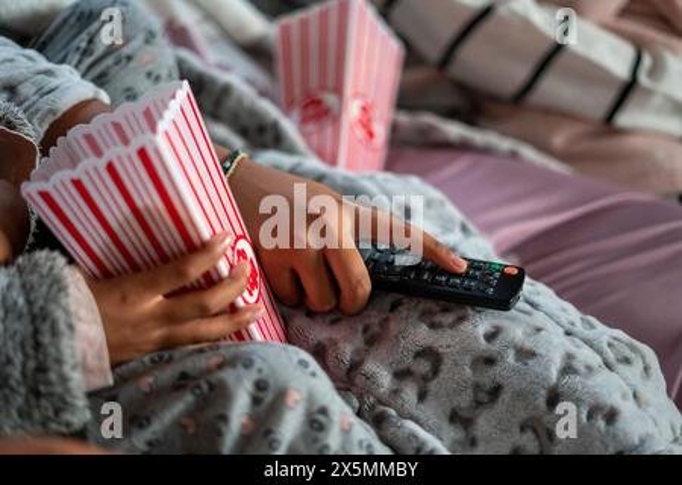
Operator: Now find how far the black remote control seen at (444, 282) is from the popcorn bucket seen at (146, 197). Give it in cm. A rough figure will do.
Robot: 22 cm
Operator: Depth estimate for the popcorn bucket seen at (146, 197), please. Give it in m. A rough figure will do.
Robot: 0.72 m
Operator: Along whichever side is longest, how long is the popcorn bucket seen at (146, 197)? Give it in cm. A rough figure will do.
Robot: 18 cm
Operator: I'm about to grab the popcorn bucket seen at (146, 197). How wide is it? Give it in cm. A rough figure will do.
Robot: 11 cm
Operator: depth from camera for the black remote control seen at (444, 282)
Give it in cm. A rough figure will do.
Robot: 82 cm
